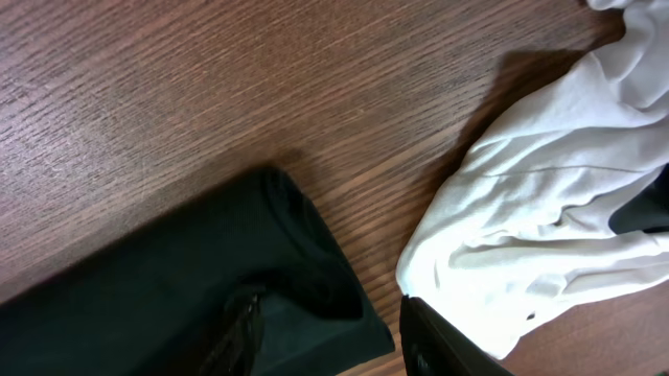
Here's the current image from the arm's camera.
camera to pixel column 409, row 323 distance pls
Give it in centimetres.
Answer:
8.9
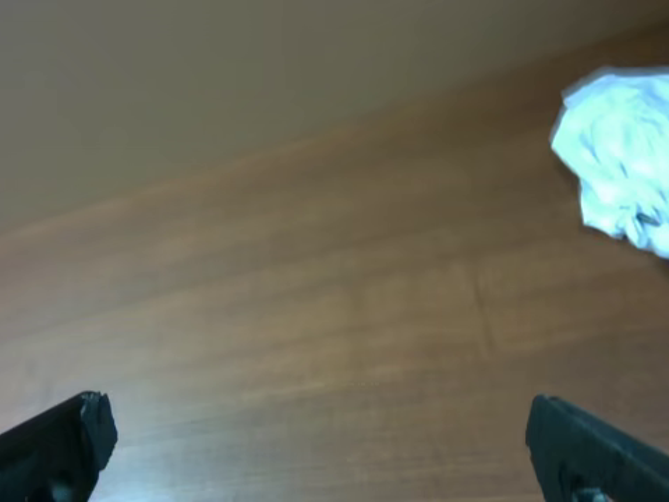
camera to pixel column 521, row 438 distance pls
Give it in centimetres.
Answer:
30.6
